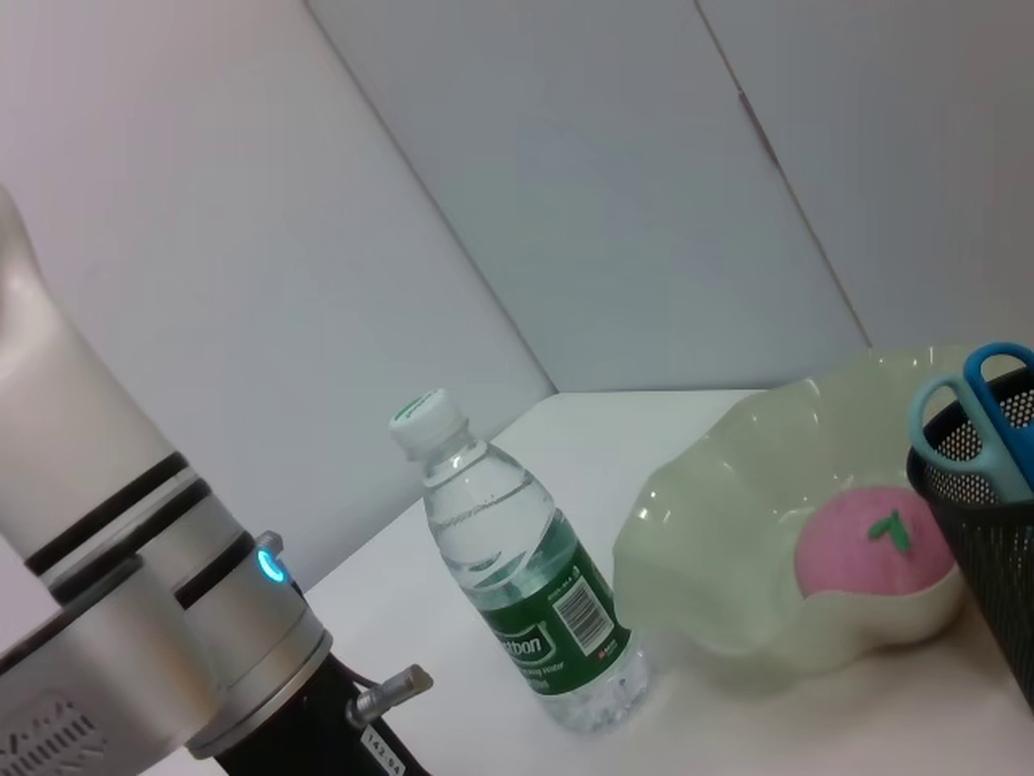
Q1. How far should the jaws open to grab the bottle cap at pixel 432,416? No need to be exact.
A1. ~30mm

